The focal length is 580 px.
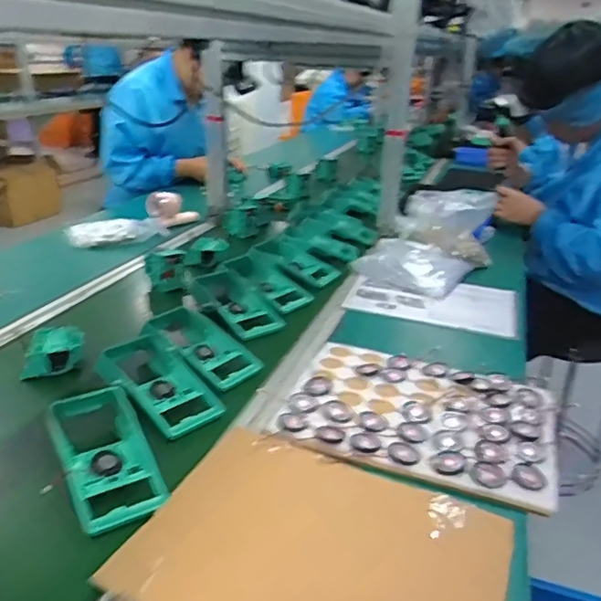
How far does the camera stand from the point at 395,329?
1.091m

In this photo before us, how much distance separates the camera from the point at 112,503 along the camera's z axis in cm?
58.9

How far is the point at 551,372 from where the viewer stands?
1.724 meters

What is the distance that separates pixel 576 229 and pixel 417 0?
66.0cm

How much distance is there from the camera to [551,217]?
57.47 inches

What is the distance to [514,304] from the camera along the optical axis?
1100 mm

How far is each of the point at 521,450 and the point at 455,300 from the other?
0.507 meters

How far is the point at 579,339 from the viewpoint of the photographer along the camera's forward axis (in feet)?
5.354

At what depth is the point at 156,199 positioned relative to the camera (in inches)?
57.16

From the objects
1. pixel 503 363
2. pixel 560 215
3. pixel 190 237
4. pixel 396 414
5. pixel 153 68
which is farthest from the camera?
pixel 153 68

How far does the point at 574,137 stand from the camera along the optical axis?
4.905 feet

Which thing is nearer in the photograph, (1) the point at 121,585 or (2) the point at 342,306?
(1) the point at 121,585

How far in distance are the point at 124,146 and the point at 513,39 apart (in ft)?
5.708

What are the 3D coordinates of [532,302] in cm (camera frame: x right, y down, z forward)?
(63.4, 0.6, 158.6)

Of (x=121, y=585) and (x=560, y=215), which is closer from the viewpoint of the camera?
(x=121, y=585)

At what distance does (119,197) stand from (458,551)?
1.789 metres

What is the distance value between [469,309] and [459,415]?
0.417m

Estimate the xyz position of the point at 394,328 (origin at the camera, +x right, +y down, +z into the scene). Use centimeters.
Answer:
(17.6, 5.2, 109.0)

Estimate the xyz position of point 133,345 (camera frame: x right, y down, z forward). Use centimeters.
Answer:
(-23.9, 6.5, 83.3)

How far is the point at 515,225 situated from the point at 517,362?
65.4 centimetres

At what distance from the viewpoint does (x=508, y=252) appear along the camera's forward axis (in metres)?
1.429

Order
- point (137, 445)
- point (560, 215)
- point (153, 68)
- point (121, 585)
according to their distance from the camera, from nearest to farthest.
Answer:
point (121, 585)
point (137, 445)
point (560, 215)
point (153, 68)
